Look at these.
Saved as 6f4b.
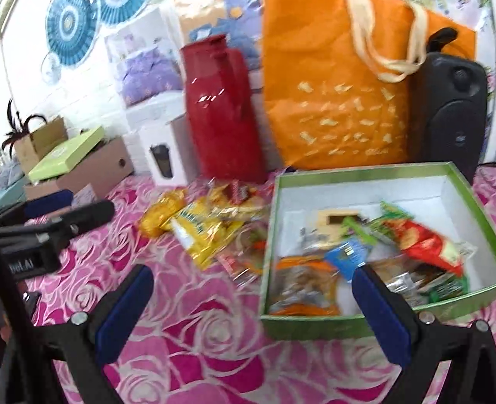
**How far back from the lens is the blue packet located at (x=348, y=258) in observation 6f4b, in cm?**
That's 22.0 cm.

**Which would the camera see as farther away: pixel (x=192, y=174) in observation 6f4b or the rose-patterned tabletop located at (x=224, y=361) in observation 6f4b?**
It's pixel (x=192, y=174) in observation 6f4b.

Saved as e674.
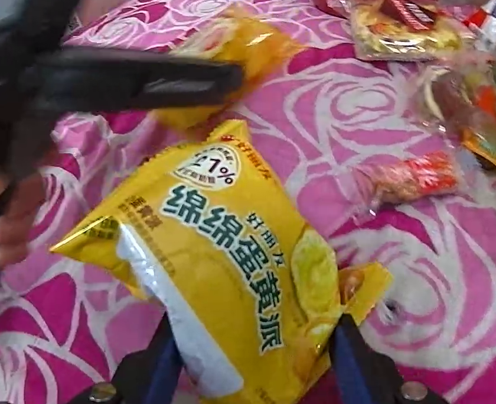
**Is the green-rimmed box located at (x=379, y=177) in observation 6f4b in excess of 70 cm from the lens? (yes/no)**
No

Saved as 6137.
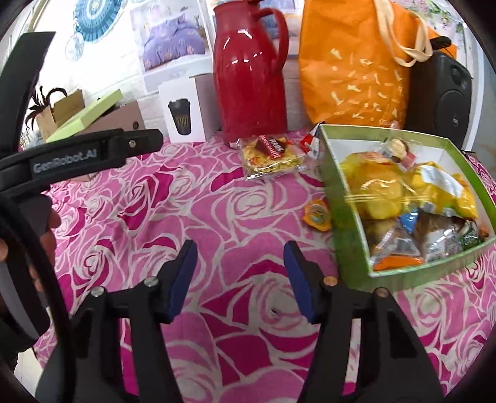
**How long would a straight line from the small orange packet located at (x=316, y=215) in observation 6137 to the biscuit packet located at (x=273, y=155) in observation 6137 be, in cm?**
Somewhere around 10.8 cm.

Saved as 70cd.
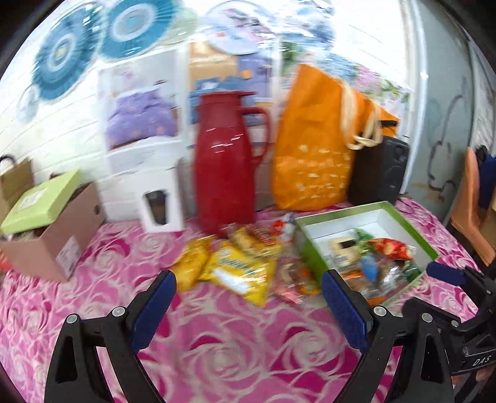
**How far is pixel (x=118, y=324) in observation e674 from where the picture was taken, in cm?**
About 15.3 cm.

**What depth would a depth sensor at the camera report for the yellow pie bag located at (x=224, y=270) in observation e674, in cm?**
Roughly 10.3 cm.

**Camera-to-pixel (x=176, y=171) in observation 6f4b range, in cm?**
It's 49.9 cm away.

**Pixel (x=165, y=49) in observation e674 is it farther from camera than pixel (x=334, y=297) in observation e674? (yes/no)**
Yes

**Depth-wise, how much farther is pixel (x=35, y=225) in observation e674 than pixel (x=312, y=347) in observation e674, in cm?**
It's 9.7 cm farther away.

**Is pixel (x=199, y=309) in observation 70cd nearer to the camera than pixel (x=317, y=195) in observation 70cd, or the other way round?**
Pixel (x=199, y=309) in observation 70cd is closer.

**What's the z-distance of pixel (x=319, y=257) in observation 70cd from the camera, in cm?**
I'd estimate 28.1 cm.

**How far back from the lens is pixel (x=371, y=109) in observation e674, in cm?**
Roughly 21.0 cm from the viewpoint.

